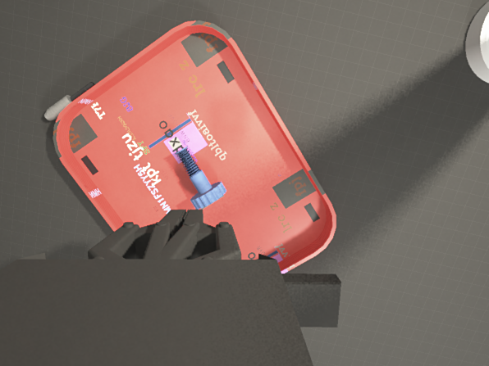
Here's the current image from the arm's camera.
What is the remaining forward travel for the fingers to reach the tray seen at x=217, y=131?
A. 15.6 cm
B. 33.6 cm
A.
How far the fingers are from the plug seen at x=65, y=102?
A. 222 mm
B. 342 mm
A.
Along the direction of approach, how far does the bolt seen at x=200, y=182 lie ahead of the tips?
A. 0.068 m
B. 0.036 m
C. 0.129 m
C.
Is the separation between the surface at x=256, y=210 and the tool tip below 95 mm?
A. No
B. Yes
A.
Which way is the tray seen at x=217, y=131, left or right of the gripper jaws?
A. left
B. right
B.
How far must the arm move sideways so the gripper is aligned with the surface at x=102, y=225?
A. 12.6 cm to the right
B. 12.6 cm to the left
B.
